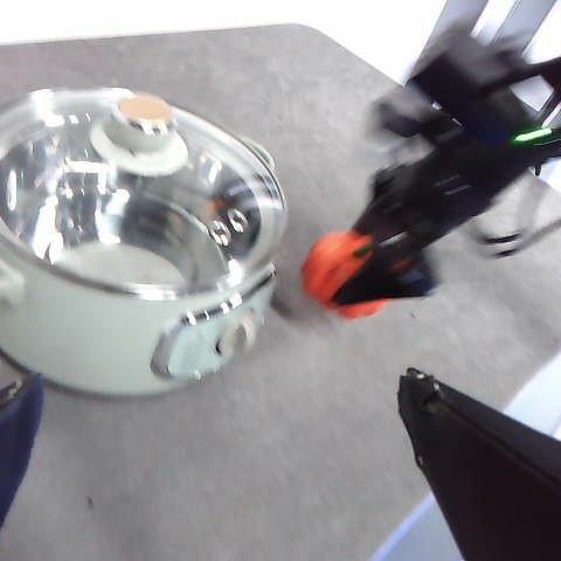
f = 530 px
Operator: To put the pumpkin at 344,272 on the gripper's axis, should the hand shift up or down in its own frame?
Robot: It's down in the gripper's frame.
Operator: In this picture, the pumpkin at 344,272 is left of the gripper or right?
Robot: Right for the pumpkin at 344,272.
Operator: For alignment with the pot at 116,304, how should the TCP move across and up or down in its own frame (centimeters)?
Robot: Go 6.8 cm left and 5.9 cm down.
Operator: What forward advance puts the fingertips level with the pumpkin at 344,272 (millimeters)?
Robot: Close to 320 mm.
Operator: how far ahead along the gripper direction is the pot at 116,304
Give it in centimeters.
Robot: Something like 19.3 cm.
